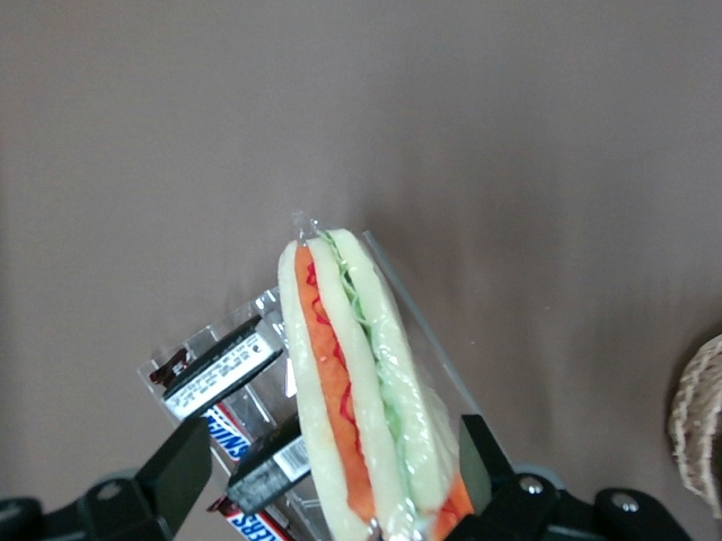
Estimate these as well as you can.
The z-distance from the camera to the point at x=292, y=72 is 383 millimeters.
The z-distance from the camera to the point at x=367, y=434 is 168 millimeters.
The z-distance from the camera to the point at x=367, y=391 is 179 millimeters.
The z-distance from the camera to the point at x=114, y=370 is 414 millimeters.
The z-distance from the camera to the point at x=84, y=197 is 398 millimeters.
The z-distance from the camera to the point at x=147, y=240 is 400 millimeters.
